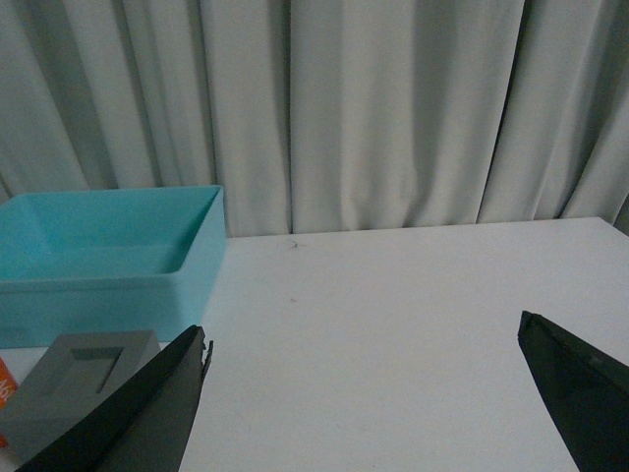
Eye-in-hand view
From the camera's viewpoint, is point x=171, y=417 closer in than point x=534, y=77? yes
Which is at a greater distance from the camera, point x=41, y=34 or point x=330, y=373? point x=41, y=34
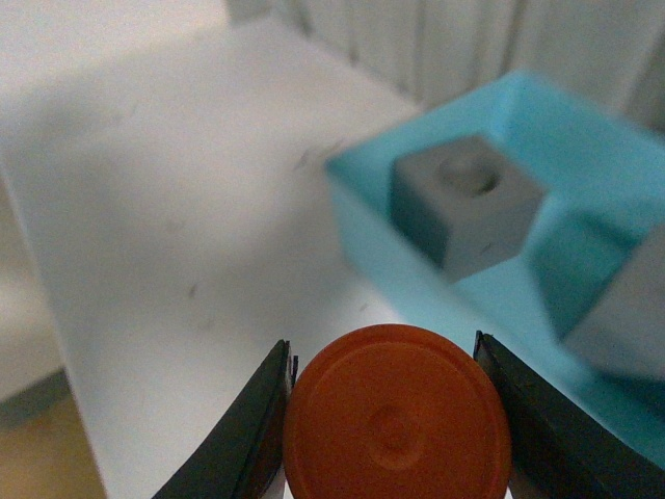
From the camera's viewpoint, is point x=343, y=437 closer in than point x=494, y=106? yes
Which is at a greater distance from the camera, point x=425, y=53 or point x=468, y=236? point x=425, y=53
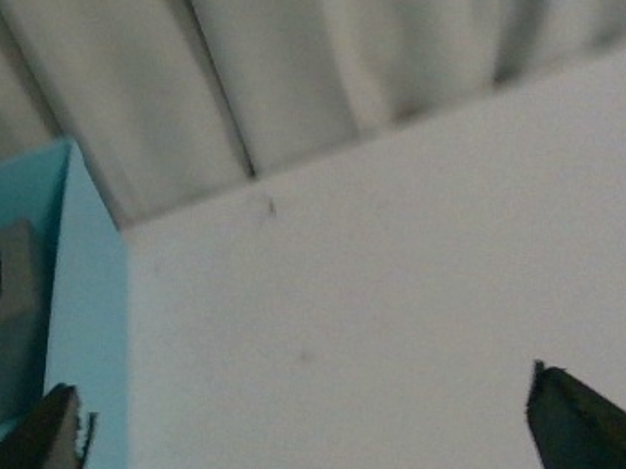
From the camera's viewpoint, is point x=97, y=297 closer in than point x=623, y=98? yes
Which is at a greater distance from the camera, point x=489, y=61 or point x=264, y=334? point x=489, y=61
